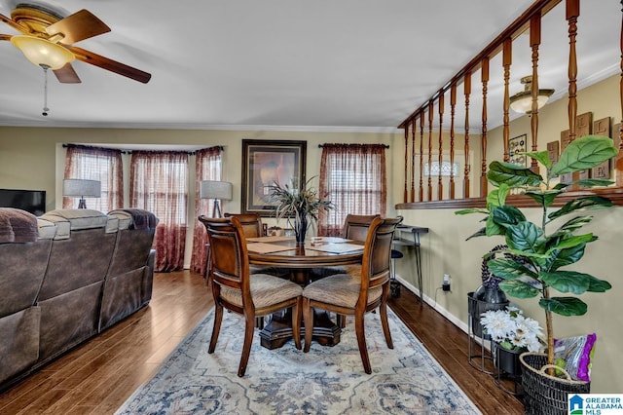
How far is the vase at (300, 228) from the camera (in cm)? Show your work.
Edges: (301, 212), (300, 244)
Physical span ≈ 27.7 cm
Span in the image = √((301 - 300)² + (244 - 212)²) = 32 px
Focal length ≈ 290 px
Distance from the camera = focal length · physical span / span in the image = 290 · 27.7 / 32 = 251.0 cm
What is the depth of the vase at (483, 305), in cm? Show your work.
Edges: (488, 286), (488, 339)
Physical span ≈ 36.8 cm
Span in the image = 339 - 286 = 53 px
Distance from the camera = focal length · physical span / span in the image = 290 · 36.8 / 53 = 201.4 cm
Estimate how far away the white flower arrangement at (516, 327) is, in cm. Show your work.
Edges: (479, 323), (542, 328)
Physical span ≈ 37.2 cm
Span in the image = √((542 - 479)² + (328 - 323)²) = 63 px
Distance from the camera = focal length · physical span / span in the image = 290 · 37.2 / 63 = 171.2 cm
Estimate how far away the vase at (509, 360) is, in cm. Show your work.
Edges: (499, 343), (499, 377)
Physical span ≈ 20.3 cm
Span in the image = 377 - 343 = 34 px
Distance from the camera = focal length · physical span / span in the image = 290 · 20.3 / 34 = 173.1 cm
